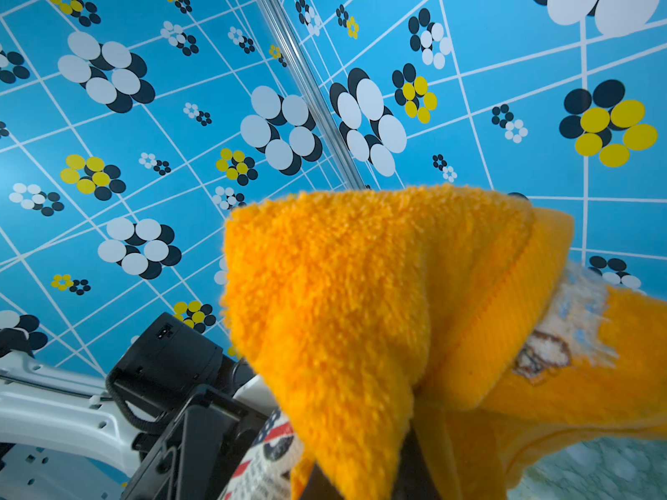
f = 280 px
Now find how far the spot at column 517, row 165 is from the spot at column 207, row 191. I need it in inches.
27.4

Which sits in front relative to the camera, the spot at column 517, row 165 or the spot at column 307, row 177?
spot at column 517, row 165

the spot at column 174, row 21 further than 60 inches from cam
No

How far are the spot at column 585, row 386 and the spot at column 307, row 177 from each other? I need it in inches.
32.3

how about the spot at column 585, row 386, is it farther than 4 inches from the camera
No

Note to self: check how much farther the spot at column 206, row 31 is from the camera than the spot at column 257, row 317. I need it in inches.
24.6

